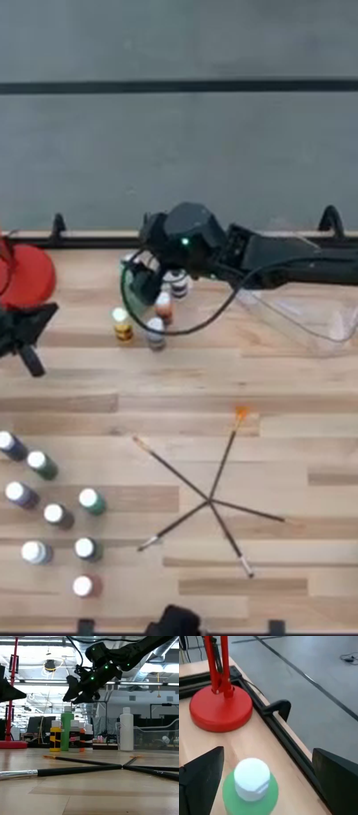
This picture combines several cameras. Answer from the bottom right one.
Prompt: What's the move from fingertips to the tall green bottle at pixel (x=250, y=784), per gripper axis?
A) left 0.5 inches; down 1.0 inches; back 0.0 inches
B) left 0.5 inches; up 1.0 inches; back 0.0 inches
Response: A) left 0.5 inches; down 1.0 inches; back 0.0 inches

